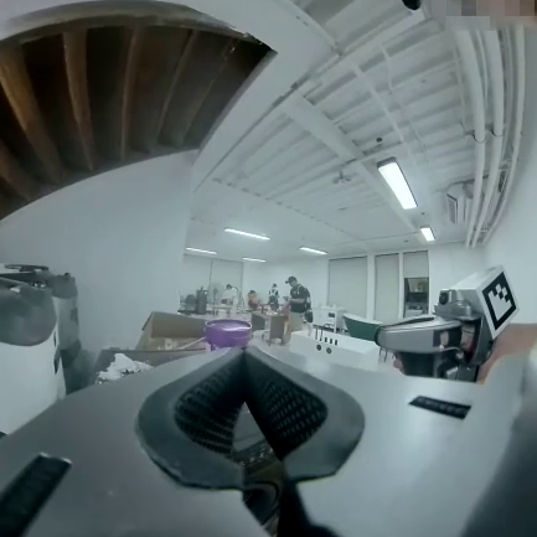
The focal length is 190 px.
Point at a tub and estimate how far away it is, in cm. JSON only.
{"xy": [228, 332], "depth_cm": 56.0}
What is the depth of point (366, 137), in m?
1.446
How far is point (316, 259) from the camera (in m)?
5.753
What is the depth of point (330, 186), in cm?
245.4
